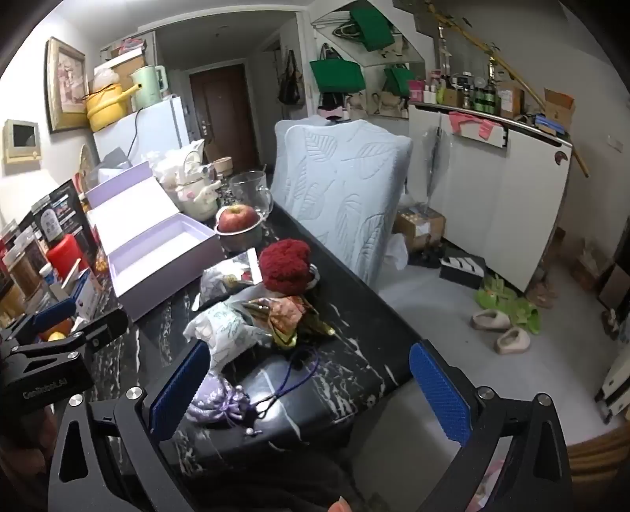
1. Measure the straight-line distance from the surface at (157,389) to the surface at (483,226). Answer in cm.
164.0 centimeters
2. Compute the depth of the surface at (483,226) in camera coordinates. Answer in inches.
47.7 inches
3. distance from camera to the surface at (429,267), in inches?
57.6 inches
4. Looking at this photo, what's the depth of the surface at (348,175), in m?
0.527 meters
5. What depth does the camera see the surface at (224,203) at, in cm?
70.3 centimeters
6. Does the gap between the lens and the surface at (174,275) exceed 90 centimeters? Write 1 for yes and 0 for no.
0
